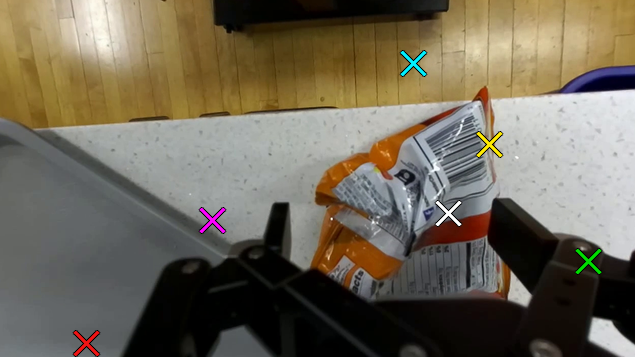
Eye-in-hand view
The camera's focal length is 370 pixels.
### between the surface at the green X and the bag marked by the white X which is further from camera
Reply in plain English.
The bag marked by the white X is the farther one.

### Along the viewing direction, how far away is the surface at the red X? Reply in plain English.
It's roughly 28.6 cm from the lens.

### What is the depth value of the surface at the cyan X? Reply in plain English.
100.5 cm or so.

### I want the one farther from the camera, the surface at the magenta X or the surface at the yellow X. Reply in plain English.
The surface at the magenta X is further away.

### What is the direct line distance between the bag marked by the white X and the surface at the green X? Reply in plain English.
That's roughly 7.4 cm.

